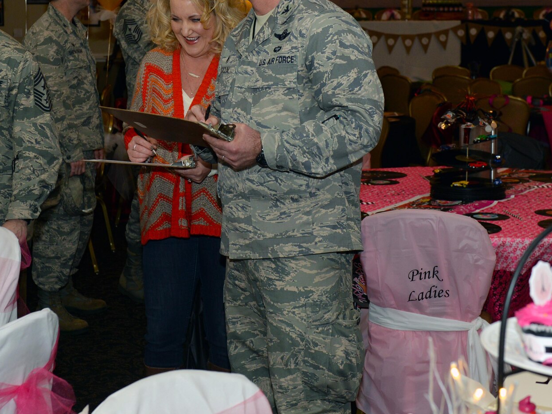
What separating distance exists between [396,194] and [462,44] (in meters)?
6.53

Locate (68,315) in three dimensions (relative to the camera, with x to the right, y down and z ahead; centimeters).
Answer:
(-107, 56, 424)

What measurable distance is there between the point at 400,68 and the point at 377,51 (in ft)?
1.03

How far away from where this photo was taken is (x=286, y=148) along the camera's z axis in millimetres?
1935

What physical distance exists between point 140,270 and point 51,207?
683 millimetres

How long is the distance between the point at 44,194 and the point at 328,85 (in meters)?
1.28

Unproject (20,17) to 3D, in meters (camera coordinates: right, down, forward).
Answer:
(-3.39, -2.51, 10.75)

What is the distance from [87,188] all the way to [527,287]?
8.74 ft

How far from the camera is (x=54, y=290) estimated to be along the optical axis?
432 cm

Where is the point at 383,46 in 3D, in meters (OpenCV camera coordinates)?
(1.20, -1.79, 9.36)

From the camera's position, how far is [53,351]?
1702 millimetres

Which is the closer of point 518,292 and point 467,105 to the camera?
point 518,292

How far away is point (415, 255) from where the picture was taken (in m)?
2.50

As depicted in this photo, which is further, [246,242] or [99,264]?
[99,264]

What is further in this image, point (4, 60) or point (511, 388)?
point (4, 60)

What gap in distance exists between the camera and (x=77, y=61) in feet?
14.6

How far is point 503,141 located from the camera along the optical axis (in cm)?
456

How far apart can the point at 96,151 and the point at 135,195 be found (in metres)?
0.91

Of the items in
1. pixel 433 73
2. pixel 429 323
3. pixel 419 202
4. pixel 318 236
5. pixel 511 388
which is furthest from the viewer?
pixel 433 73

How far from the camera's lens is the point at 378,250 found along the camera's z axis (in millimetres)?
2512

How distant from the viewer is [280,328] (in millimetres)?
2124

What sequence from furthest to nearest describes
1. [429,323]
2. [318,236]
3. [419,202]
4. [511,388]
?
[419,202] > [429,323] > [318,236] > [511,388]

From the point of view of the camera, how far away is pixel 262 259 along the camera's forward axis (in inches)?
83.5
